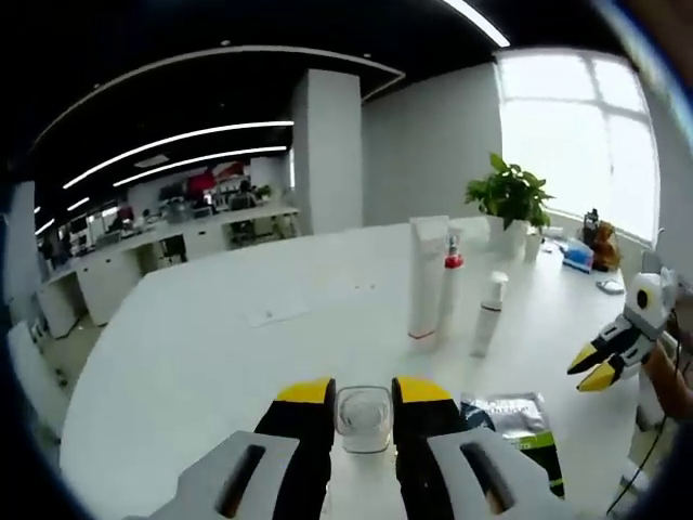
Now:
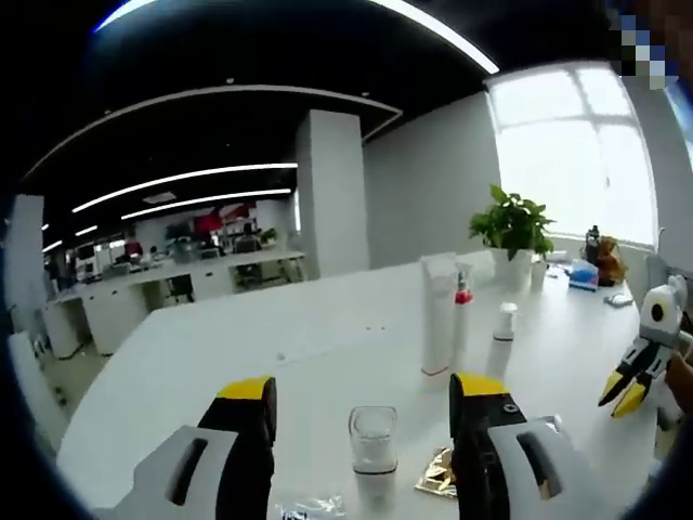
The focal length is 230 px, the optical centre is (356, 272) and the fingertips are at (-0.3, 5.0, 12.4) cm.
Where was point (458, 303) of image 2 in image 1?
[448, 268]
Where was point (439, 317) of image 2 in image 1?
[427, 281]
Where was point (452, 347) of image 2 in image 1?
[439, 312]
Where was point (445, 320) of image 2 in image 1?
[434, 283]
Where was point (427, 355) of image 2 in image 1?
[413, 319]
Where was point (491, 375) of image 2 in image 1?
[476, 344]
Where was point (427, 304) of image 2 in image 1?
[415, 268]
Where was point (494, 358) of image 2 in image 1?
[481, 326]
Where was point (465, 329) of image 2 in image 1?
[453, 294]
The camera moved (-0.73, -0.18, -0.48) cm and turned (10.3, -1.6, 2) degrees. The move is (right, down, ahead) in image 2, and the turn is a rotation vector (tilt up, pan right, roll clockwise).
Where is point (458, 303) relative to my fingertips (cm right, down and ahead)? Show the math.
In image 1: (448, 268)
Lens distortion: small
Corrected for the turn = (448, 268) rotated by (-10.3, 1.6, -2) degrees = (457, 306)
Parallax in y = 306 − 303 = 3 px, too small to triangulate
Depth by eye ≈ 28.1 cm
Right of the camera ≈ 13.5 cm
Down from the camera ≈ 4.1 cm
Offset = (right, down, depth) − fingertips = (13.5, 4.1, 28.1) − (-0.3, 5.0, 12.4) = (13.8, -0.9, 15.7) cm
Between the fingers? no
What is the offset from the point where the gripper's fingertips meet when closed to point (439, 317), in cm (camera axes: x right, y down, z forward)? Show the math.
In image 1: (427, 281)
Lens distortion: small
Corrected for the turn = (427, 281) rotated by (-10.3, 1.6, -2) degrees = (437, 321)
Parallax in y = 321 − 317 = 4 px, too small to triangulate
Depth by eye ≈ 25.9 cm
Right of the camera ≈ 9.8 cm
Down from the camera ≈ 5.4 cm
Offset = (right, down, depth) − fingertips = (9.8, 5.4, 25.9) − (-0.3, 5.0, 12.4) = (10.1, 0.4, 13.5) cm
Between the fingers? no
